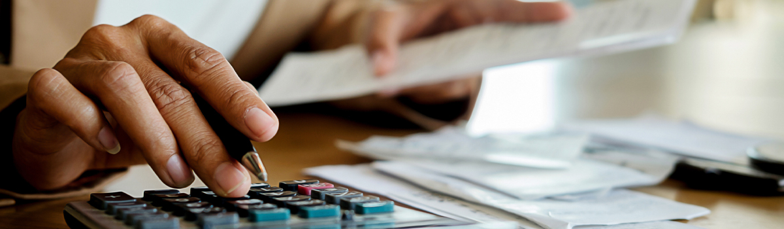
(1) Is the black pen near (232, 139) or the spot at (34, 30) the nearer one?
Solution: black pen near (232, 139)
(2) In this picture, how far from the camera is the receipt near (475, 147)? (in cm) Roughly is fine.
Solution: 52
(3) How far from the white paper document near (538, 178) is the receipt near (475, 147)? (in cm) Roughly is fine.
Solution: 10
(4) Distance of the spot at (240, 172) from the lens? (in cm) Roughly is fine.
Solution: 31
